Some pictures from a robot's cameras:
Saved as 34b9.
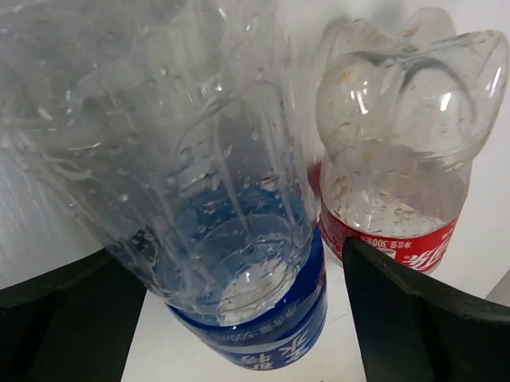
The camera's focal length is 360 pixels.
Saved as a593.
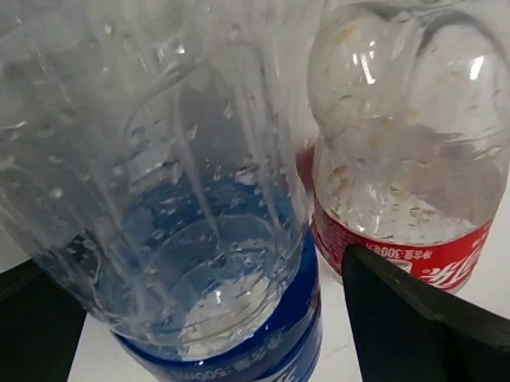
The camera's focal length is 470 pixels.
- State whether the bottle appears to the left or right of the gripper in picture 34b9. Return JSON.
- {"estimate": "right"}
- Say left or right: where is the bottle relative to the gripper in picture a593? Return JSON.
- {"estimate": "right"}
